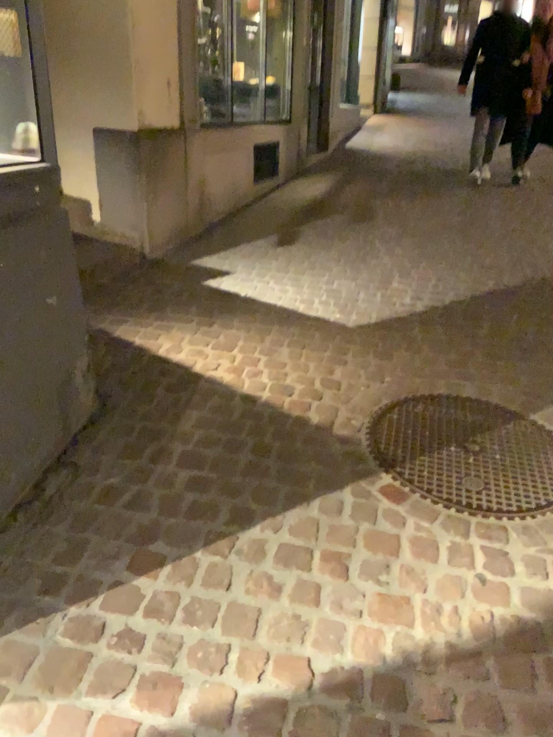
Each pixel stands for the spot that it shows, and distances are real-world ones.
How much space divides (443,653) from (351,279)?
252cm

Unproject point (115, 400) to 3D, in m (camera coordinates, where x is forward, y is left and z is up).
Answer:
(2.33, 0.61, -0.15)

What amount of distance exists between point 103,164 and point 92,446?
7.94 ft

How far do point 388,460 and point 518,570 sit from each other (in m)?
0.54

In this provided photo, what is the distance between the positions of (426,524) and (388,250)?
98.0 inches

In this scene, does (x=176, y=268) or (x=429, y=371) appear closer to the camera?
(x=429, y=371)

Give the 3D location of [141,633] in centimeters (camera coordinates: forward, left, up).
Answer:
(145, 32, -65)

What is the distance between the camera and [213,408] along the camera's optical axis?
2.31 metres

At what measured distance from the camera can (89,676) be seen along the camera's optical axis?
135cm

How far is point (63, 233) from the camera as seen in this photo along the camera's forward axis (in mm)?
1998

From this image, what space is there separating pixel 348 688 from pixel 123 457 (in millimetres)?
1030

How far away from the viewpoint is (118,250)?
155 inches

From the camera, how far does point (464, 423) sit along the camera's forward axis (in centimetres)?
229

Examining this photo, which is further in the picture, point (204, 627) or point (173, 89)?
point (173, 89)

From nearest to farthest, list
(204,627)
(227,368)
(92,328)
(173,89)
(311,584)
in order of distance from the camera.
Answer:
(204,627)
(311,584)
(227,368)
(92,328)
(173,89)

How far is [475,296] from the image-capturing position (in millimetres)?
3443

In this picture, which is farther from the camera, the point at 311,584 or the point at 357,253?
the point at 357,253

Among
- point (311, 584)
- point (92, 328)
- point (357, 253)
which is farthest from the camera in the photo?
point (357, 253)

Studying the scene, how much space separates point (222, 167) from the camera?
15.1 ft

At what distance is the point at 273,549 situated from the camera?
1.70 meters

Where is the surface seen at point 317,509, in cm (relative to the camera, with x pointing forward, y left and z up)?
(185, -13, -45)

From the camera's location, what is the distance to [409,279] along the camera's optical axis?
3.66 m

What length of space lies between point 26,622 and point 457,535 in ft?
3.85
